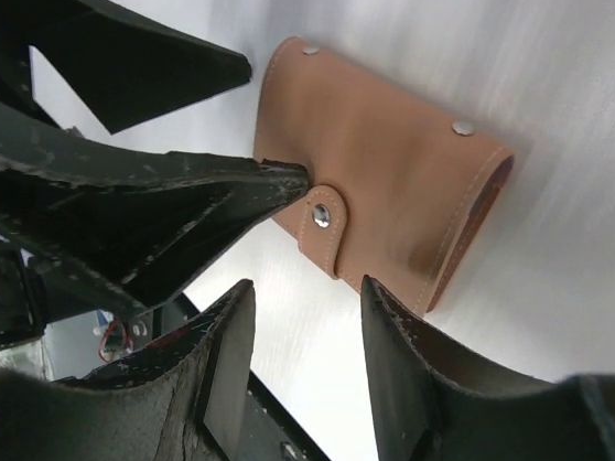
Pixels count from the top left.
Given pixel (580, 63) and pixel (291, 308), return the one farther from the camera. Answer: pixel (291, 308)
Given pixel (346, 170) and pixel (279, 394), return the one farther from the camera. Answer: pixel (279, 394)
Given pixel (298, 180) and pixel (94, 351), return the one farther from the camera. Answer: pixel (94, 351)
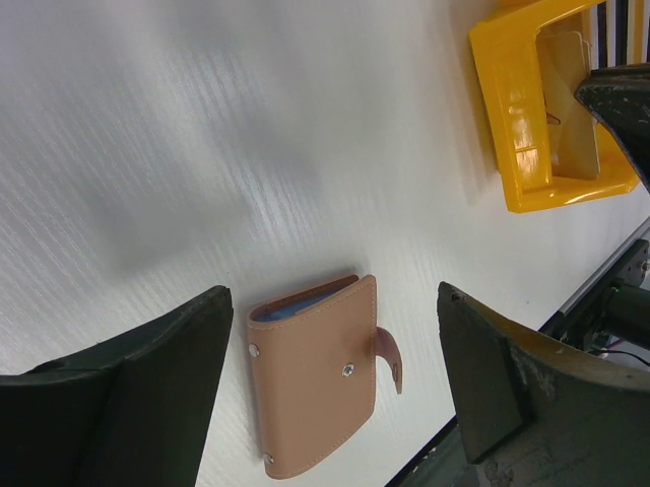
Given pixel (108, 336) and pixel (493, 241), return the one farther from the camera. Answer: pixel (493, 241)
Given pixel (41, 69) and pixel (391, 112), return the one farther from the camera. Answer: pixel (391, 112)
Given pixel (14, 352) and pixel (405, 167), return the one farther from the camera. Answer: pixel (405, 167)
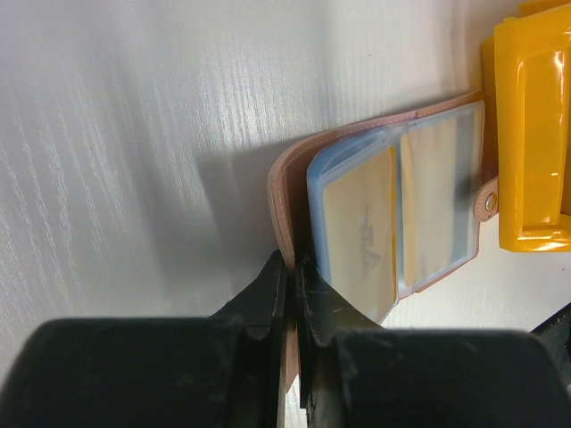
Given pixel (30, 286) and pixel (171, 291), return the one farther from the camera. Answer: pixel (171, 291)
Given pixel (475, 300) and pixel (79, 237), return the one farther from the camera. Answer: pixel (475, 300)
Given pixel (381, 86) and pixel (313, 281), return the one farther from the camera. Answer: pixel (381, 86)
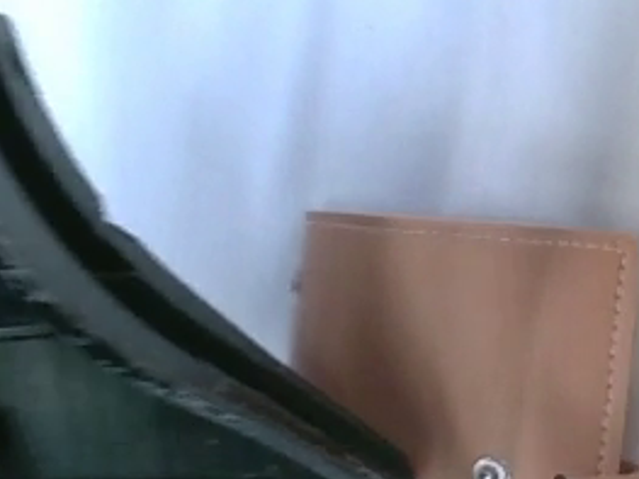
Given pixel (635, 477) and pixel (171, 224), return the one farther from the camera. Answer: pixel (171, 224)
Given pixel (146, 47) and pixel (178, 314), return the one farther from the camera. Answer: pixel (146, 47)
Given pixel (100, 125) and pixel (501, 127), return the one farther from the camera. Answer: pixel (100, 125)
